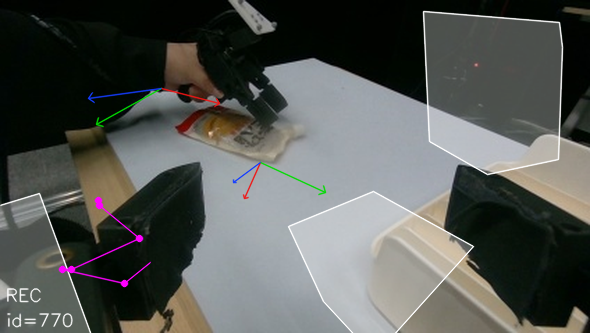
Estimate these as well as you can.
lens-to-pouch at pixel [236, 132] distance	409 mm.
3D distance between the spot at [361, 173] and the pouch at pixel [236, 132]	173 mm.
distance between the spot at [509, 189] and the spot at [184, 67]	398 mm.
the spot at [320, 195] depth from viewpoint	342 mm.
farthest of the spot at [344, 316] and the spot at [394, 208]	The spot at [394, 208].
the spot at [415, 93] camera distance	1625 mm.
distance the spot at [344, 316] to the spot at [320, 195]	140 mm.
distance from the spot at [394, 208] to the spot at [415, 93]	1471 mm.
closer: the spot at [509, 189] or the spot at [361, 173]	The spot at [509, 189].
